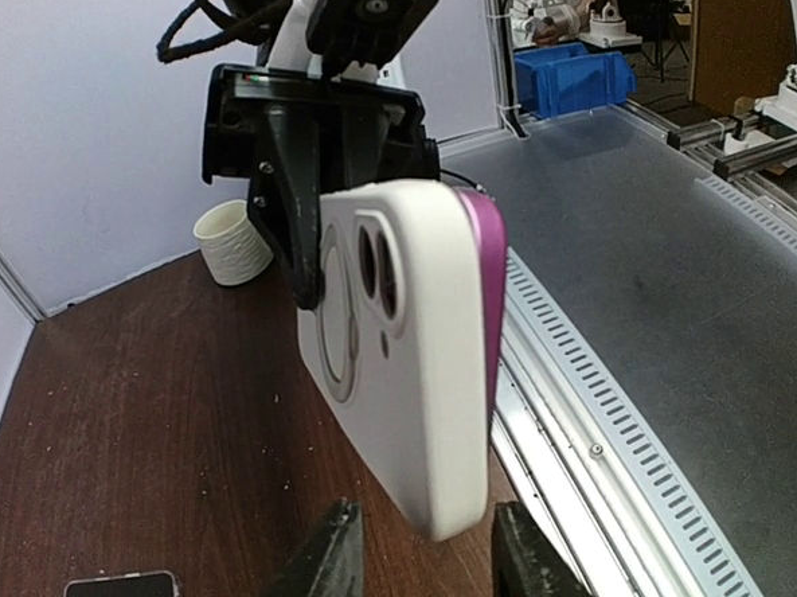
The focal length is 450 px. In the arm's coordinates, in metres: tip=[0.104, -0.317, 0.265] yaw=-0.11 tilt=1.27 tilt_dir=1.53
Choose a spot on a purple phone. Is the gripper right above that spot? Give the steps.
Purple phone: pixel (487, 221)
Where the gripper would land: (428, 523)
Offset right in the picture ≈ 0.022 m
Offset up in the picture ≈ 0.031 m
Picture right, in the arm's axes = (cos(yaw), sin(yaw)) = (cos(-0.11), sin(-0.11)) = (0.994, -0.110)
Picture up, in the arm's axes = (-sin(yaw), cos(yaw)) = (0.110, 0.994)
Move = offset right × picture right + offset up × picture up = 0.022 × (0.994, -0.110) + 0.031 × (0.110, 0.994) = (0.025, 0.028) m
New position = tip + move = (0.104, -0.317) + (0.025, 0.028) = (0.129, -0.289) m
Length of the move = √(0.025² + 0.028²) = 0.038 m
Lined up (within 0.02 m)? 0.038 ≥ 0.02, so no
